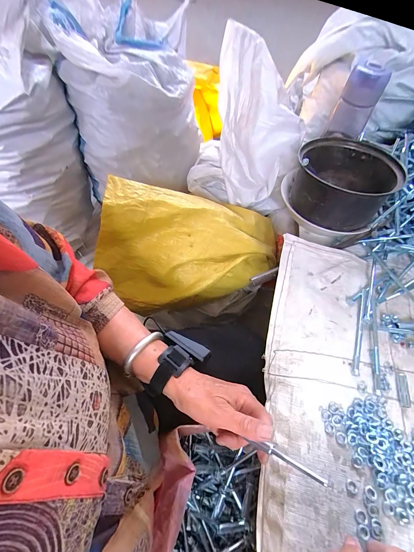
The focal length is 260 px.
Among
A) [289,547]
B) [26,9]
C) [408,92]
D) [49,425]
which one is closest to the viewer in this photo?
[49,425]

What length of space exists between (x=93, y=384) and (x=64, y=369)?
0.118ft

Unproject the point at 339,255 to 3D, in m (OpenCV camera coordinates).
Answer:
(0.232, -0.037, 0.449)

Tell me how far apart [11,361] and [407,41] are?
2.415 feet

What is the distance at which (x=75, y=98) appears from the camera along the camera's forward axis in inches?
17.38

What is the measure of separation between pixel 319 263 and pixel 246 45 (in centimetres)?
36.9

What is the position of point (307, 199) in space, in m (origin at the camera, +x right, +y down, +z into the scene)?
(0.170, -0.129, 0.432)

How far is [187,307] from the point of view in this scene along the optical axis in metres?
0.601

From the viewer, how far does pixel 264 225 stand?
0.565 meters

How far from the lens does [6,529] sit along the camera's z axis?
0.156m

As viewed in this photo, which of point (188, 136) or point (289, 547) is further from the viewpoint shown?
point (188, 136)

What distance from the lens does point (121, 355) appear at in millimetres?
318

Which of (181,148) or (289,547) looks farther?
(181,148)

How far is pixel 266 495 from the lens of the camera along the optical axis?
30.8 centimetres

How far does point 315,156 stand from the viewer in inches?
18.76

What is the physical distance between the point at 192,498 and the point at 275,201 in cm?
59.0

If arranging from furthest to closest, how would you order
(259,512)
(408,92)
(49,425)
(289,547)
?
(408,92)
(259,512)
(289,547)
(49,425)

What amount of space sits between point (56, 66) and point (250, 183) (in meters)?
0.393

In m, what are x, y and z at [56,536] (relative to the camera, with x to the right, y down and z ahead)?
(-0.104, 0.181, 0.177)

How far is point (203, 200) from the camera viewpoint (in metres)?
0.480

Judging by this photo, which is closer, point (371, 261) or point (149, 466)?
point (149, 466)

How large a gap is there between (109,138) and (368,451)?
60.8 centimetres

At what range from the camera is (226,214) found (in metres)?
0.497
